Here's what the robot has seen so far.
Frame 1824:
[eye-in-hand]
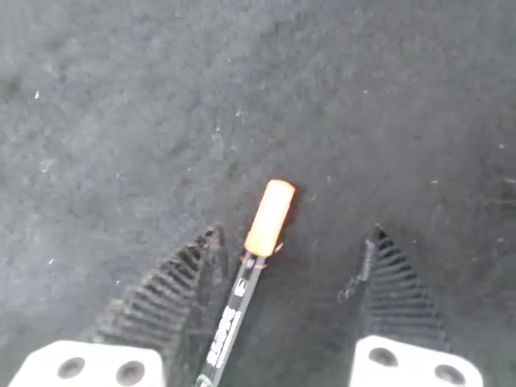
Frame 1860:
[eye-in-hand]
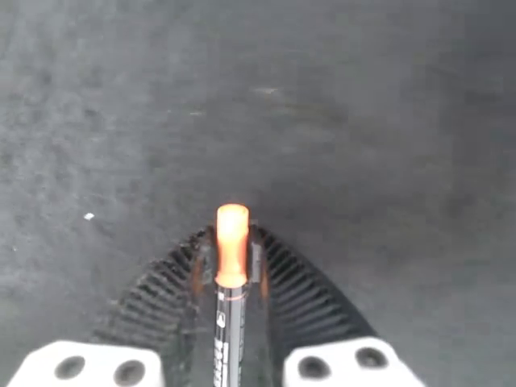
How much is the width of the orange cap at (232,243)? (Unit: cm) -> 1.0 centimeters
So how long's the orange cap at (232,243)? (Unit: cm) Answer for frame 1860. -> 3.0 centimeters
